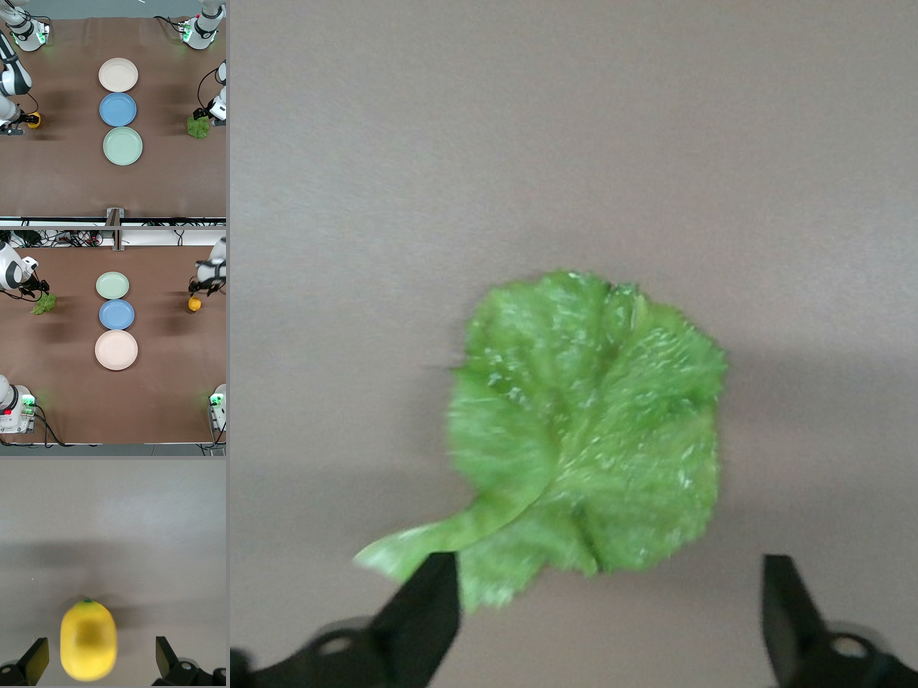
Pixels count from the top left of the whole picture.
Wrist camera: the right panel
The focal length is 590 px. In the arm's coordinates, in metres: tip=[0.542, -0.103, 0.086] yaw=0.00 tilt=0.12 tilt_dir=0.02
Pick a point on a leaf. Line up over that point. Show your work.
Leaf: at (589, 448)
Spot straight below the gripper: (598, 503)
Gap right in the image: about -0.003 m
Gap up in the image: about 0.024 m
Image right, in the arm's axes = (cos(yaw), sin(yaw)) = (cos(0.00), sin(0.00)) = (1.000, 0.000)
Image up, in the arm's axes = (-sin(yaw), cos(yaw)) = (0.000, 1.000)
Move = gap right * image right + gap up * image up = -0.003 * (1.000, 0.000) + 0.024 * (0.000, 1.000) = (-0.003, 0.024) m
Target = tip + move = (0.542, -0.103) + (-0.003, 0.024) = (0.539, -0.079) m
Distance to move = sqrt((-0.003)^2 + 0.024^2) = 0.024 m
Lined up before moving (within 0.02 m)? 0.024 >= 0.02, so no
